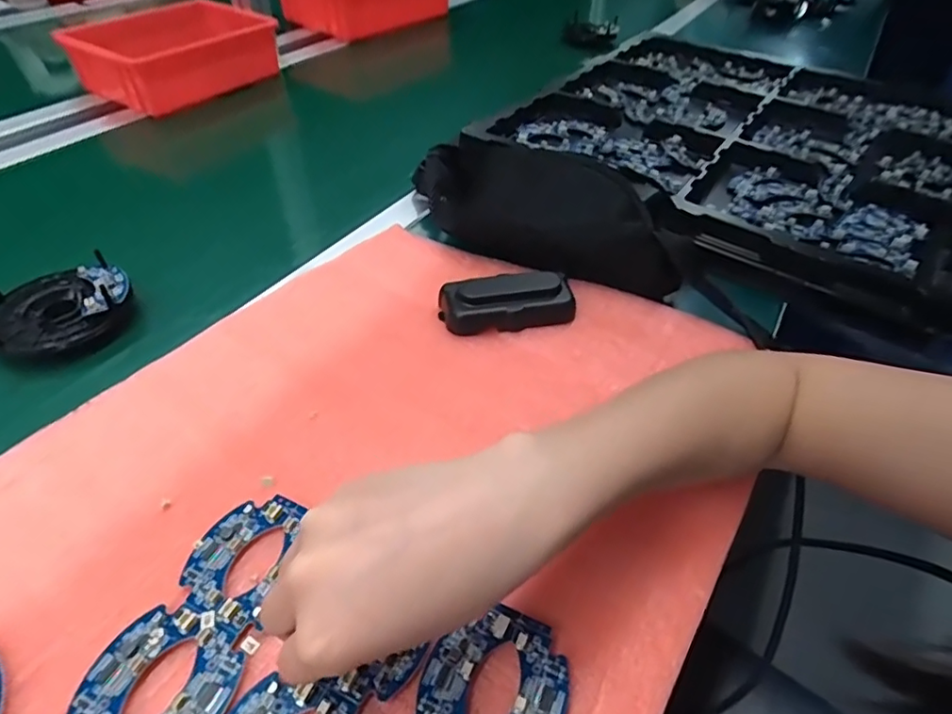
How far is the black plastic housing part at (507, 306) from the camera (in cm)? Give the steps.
Edges: (439, 312), (574, 296)
Real size ≈ 11.0 cm
Apparent size = sqrt((574 - 439)^2 + (312 - 296)^2) = 136 px
Focal length ≈ 550 px
Depth = focal length * real size / apparent size = 550 * 11.0 / 136 = 44.5 cm
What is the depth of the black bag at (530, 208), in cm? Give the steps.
Edges: (413, 183), (668, 251)
Real size ≈ 23.9 cm
Apparent size = sqrt((668 - 413)^2 + (251 - 183)^2) = 264 px
Depth = focal length * real size / apparent size = 550 * 23.9 / 264 = 49.8 cm
